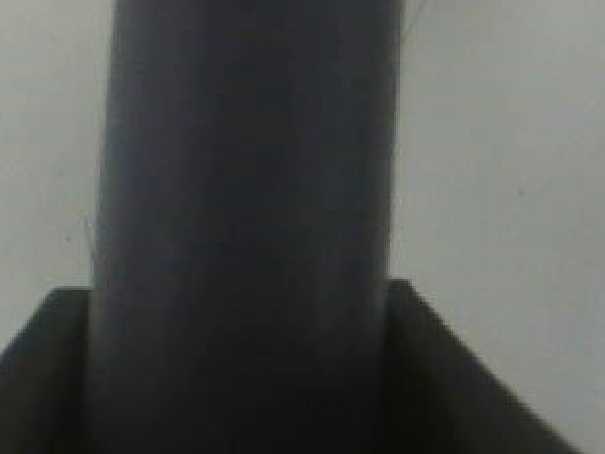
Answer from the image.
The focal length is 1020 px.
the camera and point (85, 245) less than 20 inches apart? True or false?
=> true
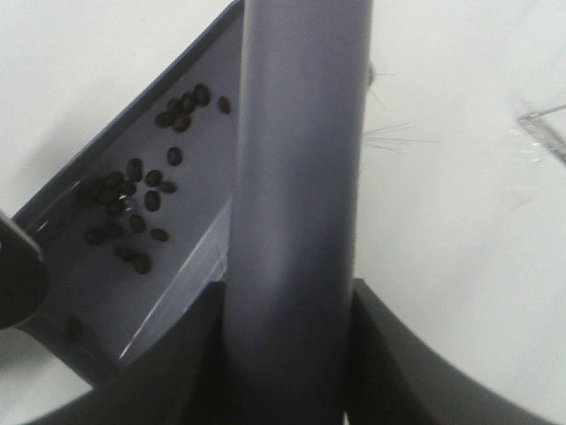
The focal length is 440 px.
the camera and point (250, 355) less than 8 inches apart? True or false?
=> true
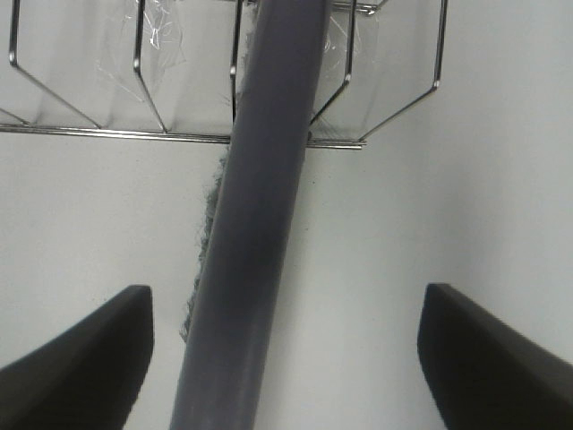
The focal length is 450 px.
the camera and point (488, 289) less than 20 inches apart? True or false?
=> true
